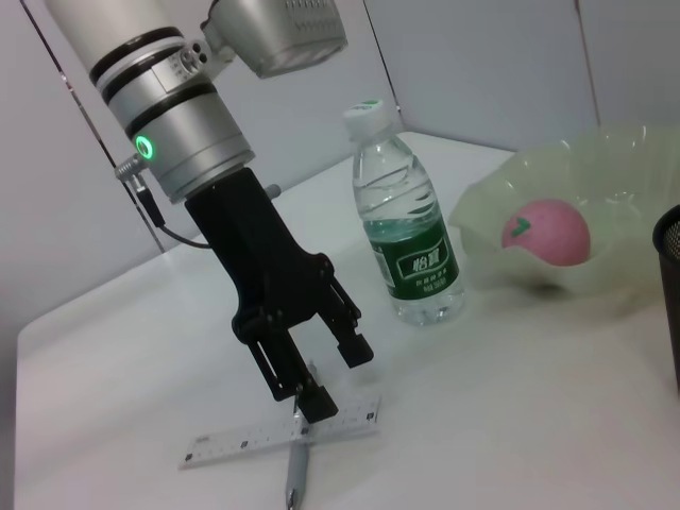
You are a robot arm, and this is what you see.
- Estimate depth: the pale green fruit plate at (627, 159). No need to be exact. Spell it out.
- five hundred sixty-two millimetres
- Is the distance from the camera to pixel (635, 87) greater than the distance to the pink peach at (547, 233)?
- yes
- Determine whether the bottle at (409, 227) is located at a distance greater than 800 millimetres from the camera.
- no
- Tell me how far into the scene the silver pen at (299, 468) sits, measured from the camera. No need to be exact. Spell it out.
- four hundred eighteen millimetres
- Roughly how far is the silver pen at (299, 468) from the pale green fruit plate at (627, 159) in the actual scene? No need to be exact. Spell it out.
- three hundred eighty millimetres
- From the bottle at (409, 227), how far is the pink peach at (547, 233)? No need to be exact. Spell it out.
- one hundred two millimetres
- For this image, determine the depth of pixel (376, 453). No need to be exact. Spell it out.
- four hundred fifteen millimetres
